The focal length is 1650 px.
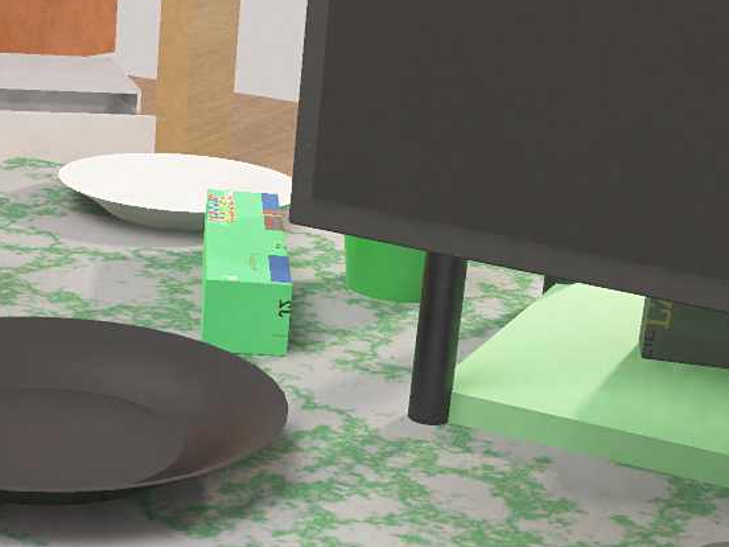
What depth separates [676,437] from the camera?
0.76 m

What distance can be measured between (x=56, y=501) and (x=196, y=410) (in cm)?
11.6

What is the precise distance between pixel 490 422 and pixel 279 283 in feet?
0.46

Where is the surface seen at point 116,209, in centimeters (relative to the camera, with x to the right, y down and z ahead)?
(-16.3, -4.2, 108.7)

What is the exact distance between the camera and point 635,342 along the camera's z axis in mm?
899

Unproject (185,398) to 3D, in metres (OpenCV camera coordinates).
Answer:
(-0.084, 0.058, 0.772)

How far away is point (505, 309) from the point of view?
990 millimetres

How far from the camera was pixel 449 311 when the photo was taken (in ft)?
2.56

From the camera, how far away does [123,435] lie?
73.6 cm

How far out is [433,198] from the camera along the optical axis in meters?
0.60

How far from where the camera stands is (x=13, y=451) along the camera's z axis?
70.8cm

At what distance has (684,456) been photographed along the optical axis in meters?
0.76

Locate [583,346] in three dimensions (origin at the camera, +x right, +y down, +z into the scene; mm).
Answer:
(118, 39, 883)

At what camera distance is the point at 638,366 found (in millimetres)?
860

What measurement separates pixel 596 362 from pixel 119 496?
295 mm
